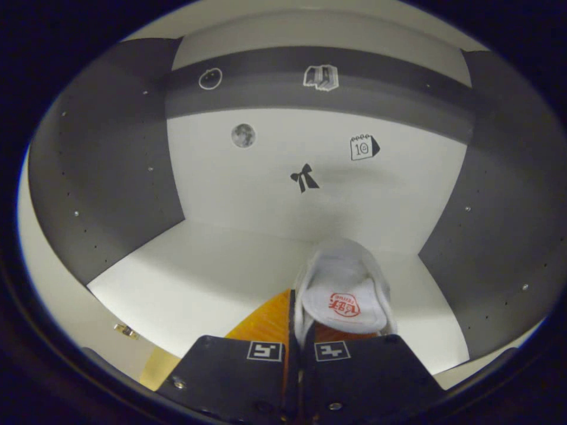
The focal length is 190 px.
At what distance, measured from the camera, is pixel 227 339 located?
0.215 ft

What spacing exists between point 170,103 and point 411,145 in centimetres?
37.0

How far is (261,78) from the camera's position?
0.611ft

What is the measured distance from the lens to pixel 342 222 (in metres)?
0.279

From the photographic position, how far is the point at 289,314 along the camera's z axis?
10.1 cm

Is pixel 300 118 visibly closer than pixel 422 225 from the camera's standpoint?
Yes

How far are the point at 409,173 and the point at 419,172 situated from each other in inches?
0.65

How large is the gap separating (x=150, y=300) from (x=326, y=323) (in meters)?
0.194

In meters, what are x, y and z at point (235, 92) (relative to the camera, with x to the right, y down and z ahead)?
(-0.069, -0.185, 0.203)

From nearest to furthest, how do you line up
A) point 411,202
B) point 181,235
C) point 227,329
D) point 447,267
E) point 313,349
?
point 313,349
point 227,329
point 447,267
point 411,202
point 181,235

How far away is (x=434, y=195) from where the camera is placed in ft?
0.700

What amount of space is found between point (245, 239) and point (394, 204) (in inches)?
9.56

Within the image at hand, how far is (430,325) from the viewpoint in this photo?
0.415ft

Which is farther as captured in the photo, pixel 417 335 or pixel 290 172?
pixel 290 172

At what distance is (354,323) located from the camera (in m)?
0.085

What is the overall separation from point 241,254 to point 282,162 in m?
0.160

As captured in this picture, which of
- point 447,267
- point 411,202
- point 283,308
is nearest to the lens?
point 283,308

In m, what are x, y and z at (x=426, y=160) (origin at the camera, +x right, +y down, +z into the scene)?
(0.190, -0.082, 0.192)

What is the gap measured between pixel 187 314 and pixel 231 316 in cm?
4.8

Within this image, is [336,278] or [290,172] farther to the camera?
[290,172]

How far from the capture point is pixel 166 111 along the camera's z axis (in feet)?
0.751

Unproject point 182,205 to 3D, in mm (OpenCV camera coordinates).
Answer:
(-201, -16, 336)

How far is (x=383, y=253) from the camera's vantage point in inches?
11.11
